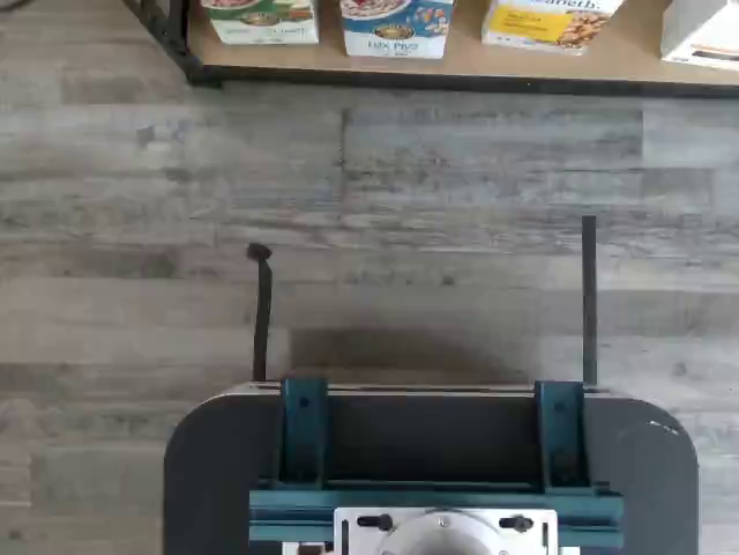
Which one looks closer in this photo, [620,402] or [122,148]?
[620,402]

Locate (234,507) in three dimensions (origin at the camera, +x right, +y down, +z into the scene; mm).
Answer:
(-135, 203, 655)

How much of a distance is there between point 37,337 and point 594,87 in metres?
0.84

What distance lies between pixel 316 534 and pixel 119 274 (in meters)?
0.56

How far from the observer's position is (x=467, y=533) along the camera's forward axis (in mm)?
549

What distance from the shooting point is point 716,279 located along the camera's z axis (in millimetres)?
972

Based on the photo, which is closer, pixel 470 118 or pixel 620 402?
pixel 620 402

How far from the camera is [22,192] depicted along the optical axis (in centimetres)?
99.8

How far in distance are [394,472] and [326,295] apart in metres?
0.38

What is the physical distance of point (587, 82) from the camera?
3.022 feet

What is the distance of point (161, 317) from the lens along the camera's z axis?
990 millimetres

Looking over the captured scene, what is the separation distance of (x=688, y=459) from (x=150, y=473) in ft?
2.31

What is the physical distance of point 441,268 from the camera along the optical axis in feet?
3.22

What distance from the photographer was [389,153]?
986 millimetres

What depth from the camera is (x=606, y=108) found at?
3.224ft

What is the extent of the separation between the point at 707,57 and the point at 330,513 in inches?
28.65

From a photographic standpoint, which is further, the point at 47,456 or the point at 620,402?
the point at 47,456

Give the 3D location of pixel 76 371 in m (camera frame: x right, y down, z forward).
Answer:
(-0.428, 0.115, 0.991)

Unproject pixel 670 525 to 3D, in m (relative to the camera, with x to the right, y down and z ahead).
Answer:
(0.270, 0.218, 0.650)

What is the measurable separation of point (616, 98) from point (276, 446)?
0.68 metres

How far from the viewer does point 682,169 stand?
3.209ft
